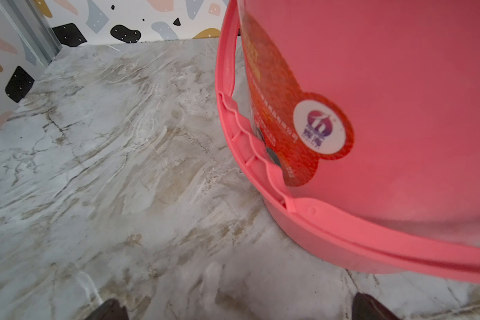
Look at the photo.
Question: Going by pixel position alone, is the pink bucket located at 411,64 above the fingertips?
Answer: Yes.

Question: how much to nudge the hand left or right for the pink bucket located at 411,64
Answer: 40 millimeters right to line up with the pink bucket located at 411,64.

